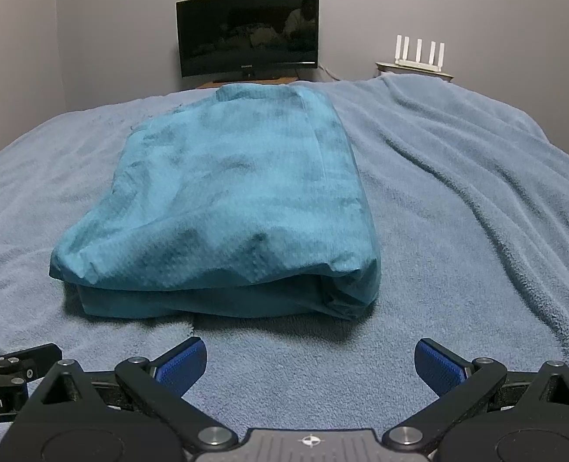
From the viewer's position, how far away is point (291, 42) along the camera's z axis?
5.346ft

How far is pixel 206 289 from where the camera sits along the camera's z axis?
22.2cm

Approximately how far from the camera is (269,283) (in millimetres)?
223

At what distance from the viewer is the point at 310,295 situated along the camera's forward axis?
223 mm

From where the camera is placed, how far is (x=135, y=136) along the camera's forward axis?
0.385 meters

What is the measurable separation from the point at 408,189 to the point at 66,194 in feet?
1.521

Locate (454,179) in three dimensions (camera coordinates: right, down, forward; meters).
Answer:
(0.206, -0.068, 0.357)

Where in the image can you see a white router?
(419, 53)

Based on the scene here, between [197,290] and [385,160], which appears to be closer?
[197,290]

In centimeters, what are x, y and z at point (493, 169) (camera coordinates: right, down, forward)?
(28.6, -9.4, 37.8)

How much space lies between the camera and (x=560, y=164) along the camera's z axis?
354mm

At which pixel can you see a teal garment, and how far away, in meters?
(238,203), 0.221 meters

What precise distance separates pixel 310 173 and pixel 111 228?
179mm

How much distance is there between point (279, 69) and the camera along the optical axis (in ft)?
5.699

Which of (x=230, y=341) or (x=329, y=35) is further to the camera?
(x=329, y=35)

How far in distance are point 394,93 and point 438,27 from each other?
1392mm

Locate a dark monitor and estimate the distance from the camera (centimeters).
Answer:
[247,33], 161.2 centimeters

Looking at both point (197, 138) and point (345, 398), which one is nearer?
point (345, 398)

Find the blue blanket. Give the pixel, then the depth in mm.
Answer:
[505,203], 314 mm

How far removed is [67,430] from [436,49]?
219.7 cm

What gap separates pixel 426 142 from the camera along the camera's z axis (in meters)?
0.465
